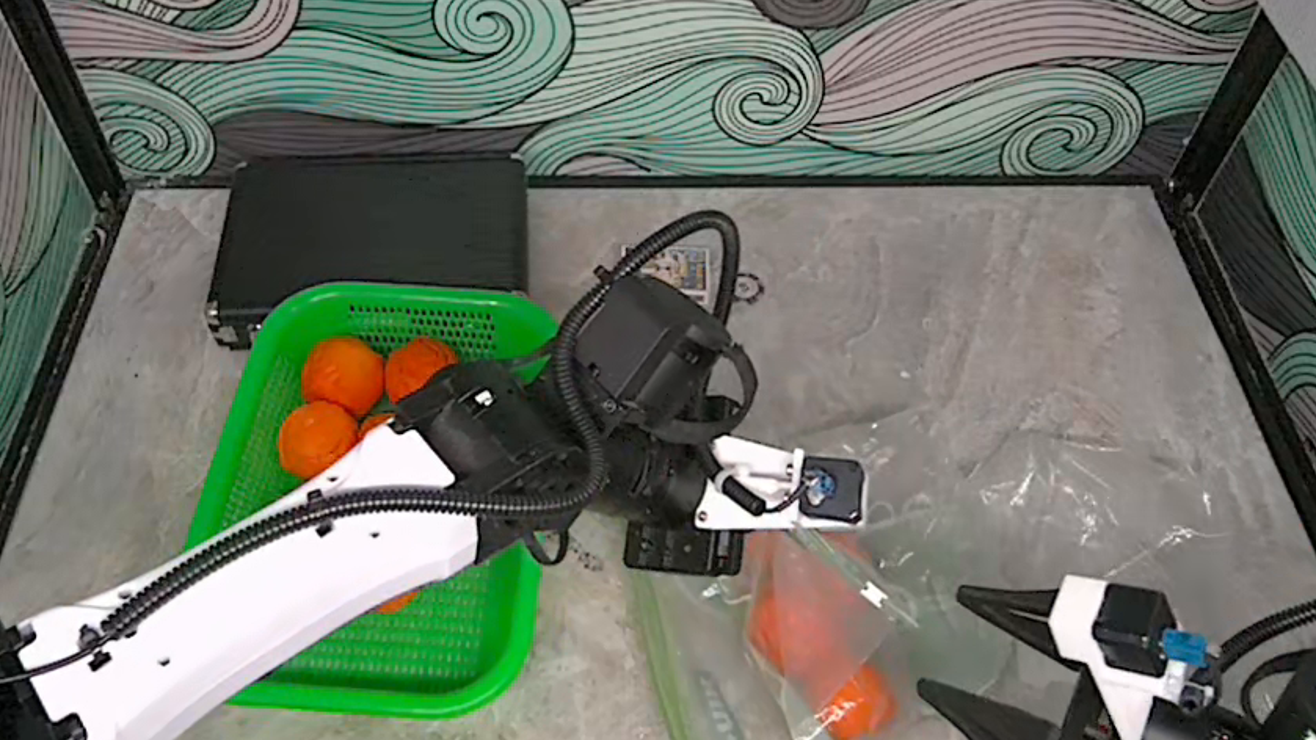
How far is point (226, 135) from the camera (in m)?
1.223
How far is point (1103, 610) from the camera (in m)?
0.535
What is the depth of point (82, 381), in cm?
107.4
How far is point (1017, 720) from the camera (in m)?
0.580
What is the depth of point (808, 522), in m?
0.607
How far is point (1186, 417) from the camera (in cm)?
105.5
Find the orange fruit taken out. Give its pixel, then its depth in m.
(347, 377), 0.979 m
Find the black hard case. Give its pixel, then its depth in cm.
(286, 228), 112.2 cm
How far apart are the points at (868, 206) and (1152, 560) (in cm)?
45.4
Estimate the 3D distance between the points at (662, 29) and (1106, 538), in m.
0.616
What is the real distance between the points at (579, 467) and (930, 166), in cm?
86.1
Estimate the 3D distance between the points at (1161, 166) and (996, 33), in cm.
29.1
